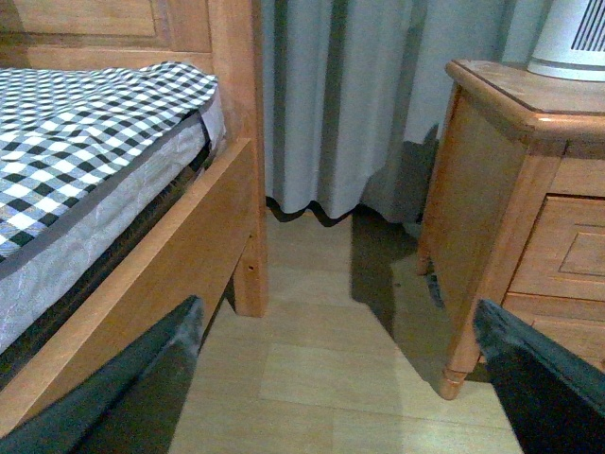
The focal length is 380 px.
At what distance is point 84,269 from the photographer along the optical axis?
250 millimetres

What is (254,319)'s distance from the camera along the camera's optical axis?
768mm

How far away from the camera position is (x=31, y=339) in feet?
0.715

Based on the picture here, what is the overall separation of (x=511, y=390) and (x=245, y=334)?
688mm

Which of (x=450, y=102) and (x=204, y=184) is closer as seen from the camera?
(x=204, y=184)

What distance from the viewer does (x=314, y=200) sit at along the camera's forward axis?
1193mm

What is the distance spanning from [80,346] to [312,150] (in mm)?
835

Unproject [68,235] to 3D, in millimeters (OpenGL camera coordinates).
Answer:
(-147, -2, -236)

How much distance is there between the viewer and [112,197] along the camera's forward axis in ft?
0.908

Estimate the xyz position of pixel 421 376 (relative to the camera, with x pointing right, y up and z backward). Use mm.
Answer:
(209, -254, -660)

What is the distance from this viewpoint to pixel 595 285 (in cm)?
46.5

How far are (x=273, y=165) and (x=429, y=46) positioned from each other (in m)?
0.460

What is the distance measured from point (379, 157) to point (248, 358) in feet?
2.017

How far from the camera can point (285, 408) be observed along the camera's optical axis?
0.610 m

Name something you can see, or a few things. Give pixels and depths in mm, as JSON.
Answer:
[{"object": "checked mattress", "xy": [86, 124], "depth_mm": 300}]

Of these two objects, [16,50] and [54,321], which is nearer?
[54,321]

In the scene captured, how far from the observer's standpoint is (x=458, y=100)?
0.683 m

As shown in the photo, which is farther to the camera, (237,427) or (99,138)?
(237,427)
